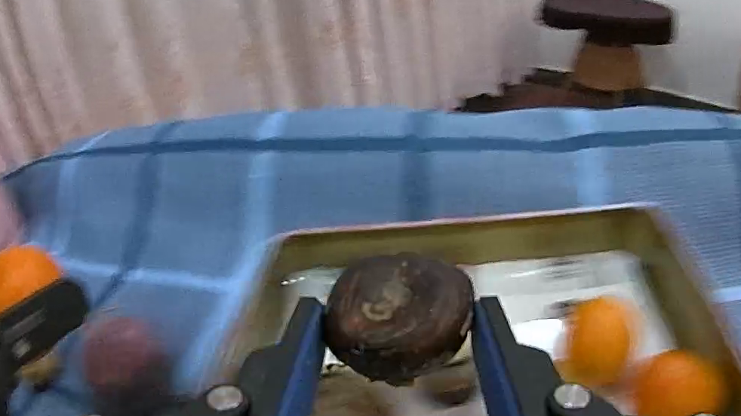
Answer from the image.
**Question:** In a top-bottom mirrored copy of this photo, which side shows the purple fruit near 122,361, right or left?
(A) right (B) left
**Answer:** (B)

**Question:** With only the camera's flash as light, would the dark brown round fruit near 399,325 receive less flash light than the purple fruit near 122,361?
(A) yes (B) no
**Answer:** (B)

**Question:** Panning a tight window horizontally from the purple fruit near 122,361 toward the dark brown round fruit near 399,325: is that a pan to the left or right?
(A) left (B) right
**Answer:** (B)

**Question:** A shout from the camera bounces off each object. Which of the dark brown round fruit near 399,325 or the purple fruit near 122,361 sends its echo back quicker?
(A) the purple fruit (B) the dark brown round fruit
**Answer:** (B)

